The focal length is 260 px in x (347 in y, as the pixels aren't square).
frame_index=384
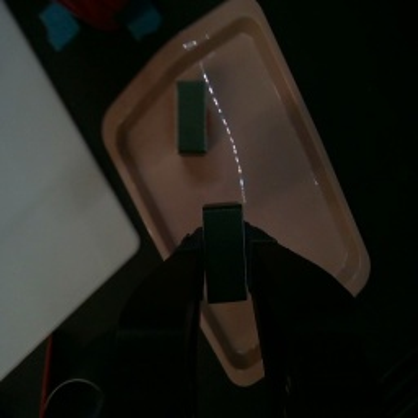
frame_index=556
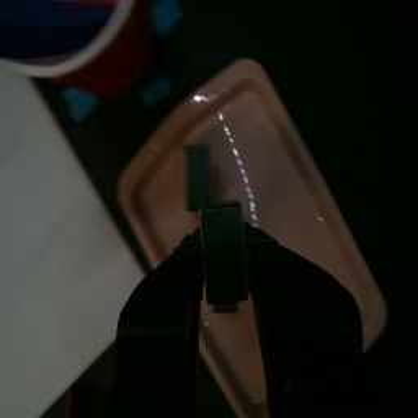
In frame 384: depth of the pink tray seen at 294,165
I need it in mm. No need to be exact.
about 217 mm

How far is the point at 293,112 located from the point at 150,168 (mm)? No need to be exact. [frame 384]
about 123 mm

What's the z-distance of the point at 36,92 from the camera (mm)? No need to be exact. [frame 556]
about 207 mm

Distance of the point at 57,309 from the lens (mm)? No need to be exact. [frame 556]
about 217 mm

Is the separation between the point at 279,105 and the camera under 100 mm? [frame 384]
no

